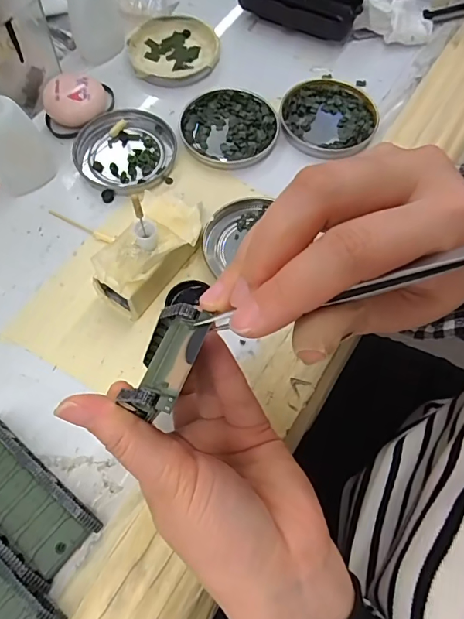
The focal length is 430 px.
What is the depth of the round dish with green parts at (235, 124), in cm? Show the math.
Edge pixels: (179, 127), (279, 127)
Physical size ≈ 8.2 cm
Apparent size = 279 − 179 = 100 px
Distance from the camera = focal length × physical size ÷ apparent size = 430 × 8.2 ÷ 100 = 35.3 cm
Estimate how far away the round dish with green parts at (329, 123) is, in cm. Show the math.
Edge pixels: (280, 117), (378, 117)
Physical size ≈ 8.1 cm
Apparent size = 378 − 280 = 98 px
Distance from the camera = focal length × physical size ÷ apparent size = 430 × 8.1 ÷ 98 = 35.5 cm
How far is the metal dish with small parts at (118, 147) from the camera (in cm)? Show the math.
Edge pixels: (71, 152), (177, 152)
Physical size ≈ 8.4 cm
Apparent size = 177 − 71 = 106 px
Distance from the camera = focal length × physical size ÷ apparent size = 430 × 8.4 ÷ 106 = 34.1 cm
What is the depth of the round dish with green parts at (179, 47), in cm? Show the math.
Edge pixels: (126, 50), (220, 50)
Physical size ≈ 8.4 cm
Apparent size = 220 − 126 = 94 px
Distance from the camera = focal length × physical size ÷ apparent size = 430 × 8.4 ÷ 94 = 38.4 cm
